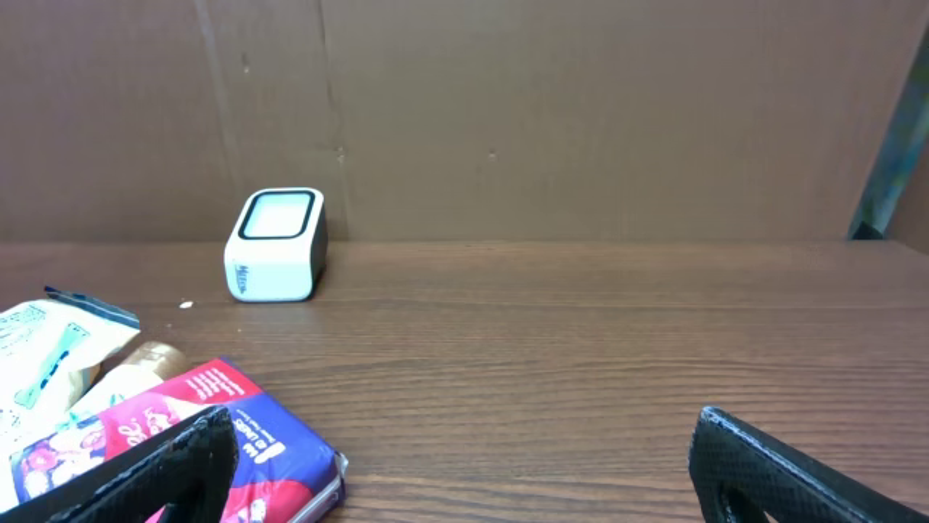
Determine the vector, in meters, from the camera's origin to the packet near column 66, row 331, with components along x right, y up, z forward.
[-0.298, -0.055, 0.352]
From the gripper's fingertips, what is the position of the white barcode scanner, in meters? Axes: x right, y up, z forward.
[-0.191, 0.057, 0.403]
